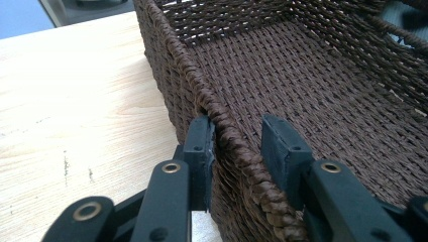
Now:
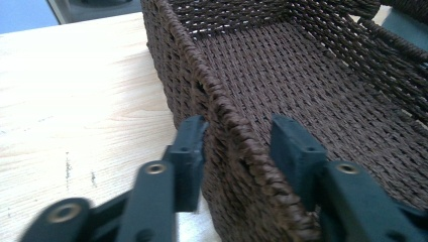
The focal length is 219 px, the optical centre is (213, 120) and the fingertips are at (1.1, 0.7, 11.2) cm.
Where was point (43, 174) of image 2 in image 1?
[43, 173]
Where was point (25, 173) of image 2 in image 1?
[25, 173]
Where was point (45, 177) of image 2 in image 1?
[45, 176]
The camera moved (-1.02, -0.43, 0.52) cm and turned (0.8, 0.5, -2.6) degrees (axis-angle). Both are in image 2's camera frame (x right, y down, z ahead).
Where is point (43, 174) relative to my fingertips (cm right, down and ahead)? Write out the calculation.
Match in image 1: (43, 173)
Lens distortion: small
Corrected for the turn = (43, 173) rotated by (-0.8, -0.5, 2.6) degrees = (37, 169)
Parallax in x = 37 - 43 = -6 px, too small to triangulate
Depth ≈ 19.7 cm
Right of the camera ≈ -15.4 cm
Down from the camera ≈ 5.0 cm
From the fingertips = (right, down, depth) - fingertips = (-15.4, 5.0, 19.7) - (1.1, 0.7, 11.2) = (-16.5, 4.3, 8.5) cm
Between the fingers? no
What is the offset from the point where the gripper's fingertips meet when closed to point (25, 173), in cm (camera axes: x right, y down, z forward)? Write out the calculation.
Match in image 1: (25, 173)
Lens distortion: small
Corrected for the turn = (25, 173) rotated by (-0.8, -0.5, 2.6) degrees = (19, 168)
Parallax in x = 19 - 25 = -6 px, too small to triangulate
Depth ≈ 19.7 cm
Right of the camera ≈ -17.0 cm
Down from the camera ≈ 4.9 cm
From the fingertips = (right, down, depth) - fingertips = (-17.0, 4.9, 19.7) - (1.1, 0.7, 11.2) = (-18.1, 4.2, 8.5) cm
Between the fingers? no
